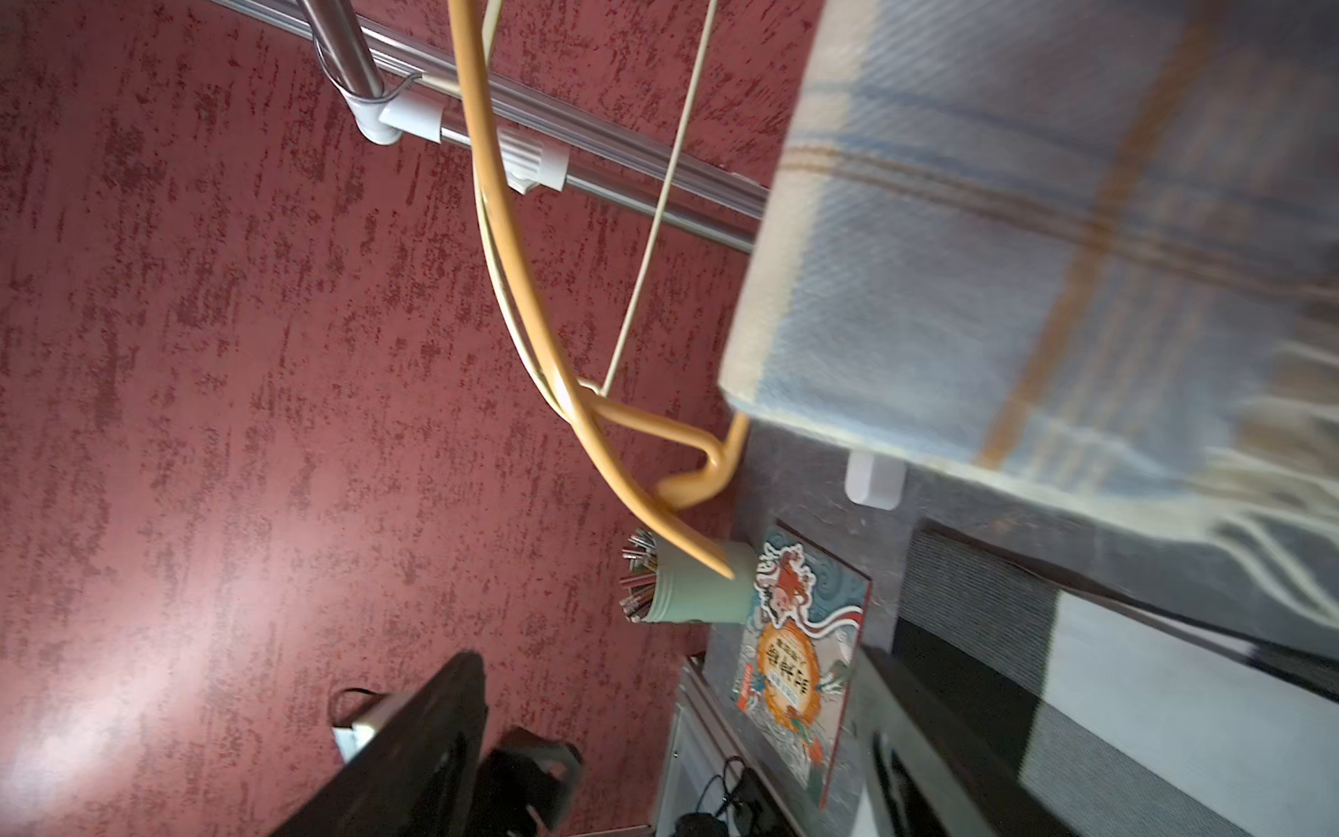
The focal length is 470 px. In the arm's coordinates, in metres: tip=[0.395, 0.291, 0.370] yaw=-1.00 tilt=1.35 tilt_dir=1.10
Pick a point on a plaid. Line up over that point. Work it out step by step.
Plaid: pixel (1160, 727)
Going straight down, the gripper lands: right of the picture
Error right in the picture ≈ -0.080 m
Error up in the picture ≈ -0.012 m
Picture right, in the arm's axes = (cos(yaw), sin(yaw)) = (cos(-1.00), sin(-1.00)) = (0.540, -0.841)
Picture up, in the arm's axes = (-sin(yaw), cos(yaw)) = (0.841, 0.540)
Move = error right × picture right + error up × picture up = -0.080 × (0.540, -0.841) + (-0.012) × (0.841, 0.540) = (-0.053, 0.061) m
Target = tip + move = (0.395, 0.291) + (-0.053, 0.061) = (0.342, 0.352) m
Distance to move = √((-0.053)² + 0.061²) = 0.081 m
Lined up already (within 0.02 m)? 0.081 ≥ 0.02, so no
